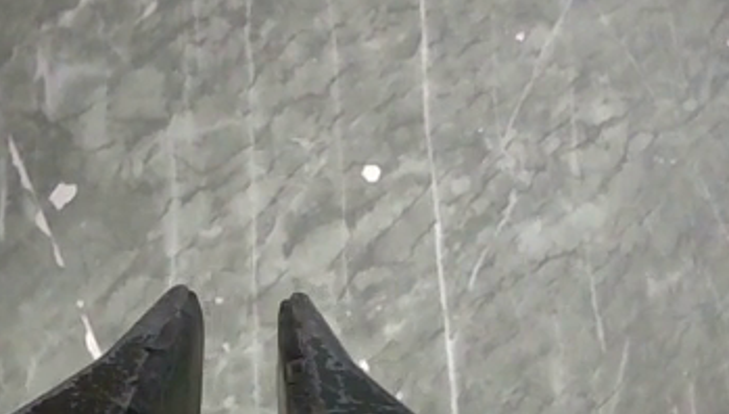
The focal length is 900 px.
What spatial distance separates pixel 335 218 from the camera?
0.32 m

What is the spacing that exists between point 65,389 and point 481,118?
0.921 ft

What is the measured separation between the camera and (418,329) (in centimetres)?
33.0

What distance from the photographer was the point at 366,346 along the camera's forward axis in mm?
317

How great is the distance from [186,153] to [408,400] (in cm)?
11.7

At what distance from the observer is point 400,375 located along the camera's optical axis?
32.3 centimetres

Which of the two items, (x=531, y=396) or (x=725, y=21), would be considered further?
(x=725, y=21)

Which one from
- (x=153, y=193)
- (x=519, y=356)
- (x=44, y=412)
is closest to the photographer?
(x=44, y=412)

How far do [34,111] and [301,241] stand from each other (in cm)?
9.9

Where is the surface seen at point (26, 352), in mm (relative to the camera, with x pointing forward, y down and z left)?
(255, 42, 99)

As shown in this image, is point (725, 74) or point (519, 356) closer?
point (519, 356)

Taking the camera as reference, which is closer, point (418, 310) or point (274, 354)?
point (274, 354)

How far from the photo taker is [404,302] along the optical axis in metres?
0.33

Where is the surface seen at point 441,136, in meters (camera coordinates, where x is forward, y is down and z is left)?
(0.349, -0.027, -0.028)

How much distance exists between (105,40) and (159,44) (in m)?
0.02

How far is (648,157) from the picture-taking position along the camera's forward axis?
1.339 feet

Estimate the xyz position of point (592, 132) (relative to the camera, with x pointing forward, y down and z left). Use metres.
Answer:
(0.392, -0.031, -0.095)

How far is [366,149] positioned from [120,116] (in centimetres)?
9.2

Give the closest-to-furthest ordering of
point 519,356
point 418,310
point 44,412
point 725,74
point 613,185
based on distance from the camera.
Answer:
point 44,412, point 418,310, point 519,356, point 613,185, point 725,74

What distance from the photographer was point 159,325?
0.12 meters

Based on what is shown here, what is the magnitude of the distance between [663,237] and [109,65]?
0.25m

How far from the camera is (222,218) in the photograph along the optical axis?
295 mm

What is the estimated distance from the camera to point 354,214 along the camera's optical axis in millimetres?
323
